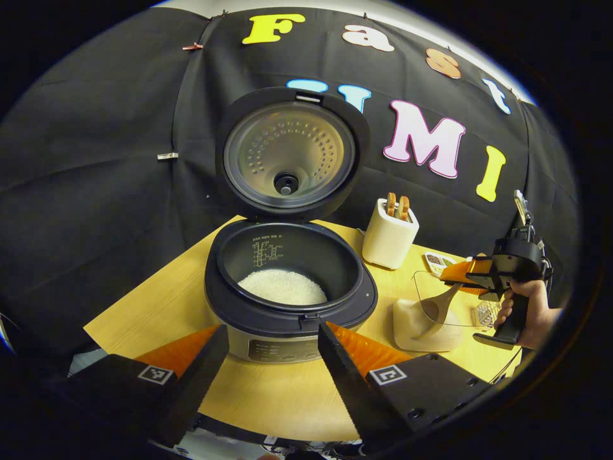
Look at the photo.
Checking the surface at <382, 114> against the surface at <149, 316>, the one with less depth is the surface at <149, 316>.
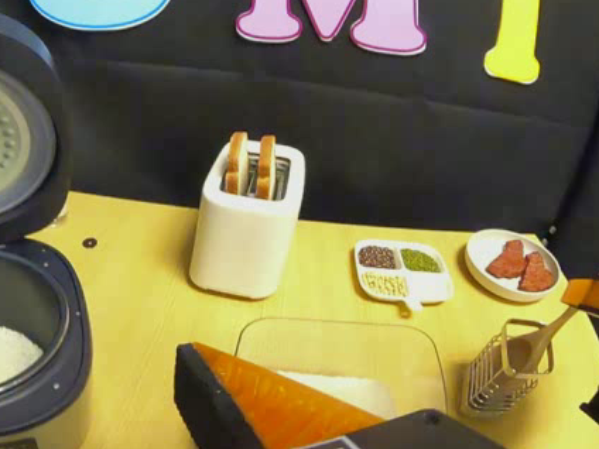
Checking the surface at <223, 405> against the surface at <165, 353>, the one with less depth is the surface at <223, 405>.
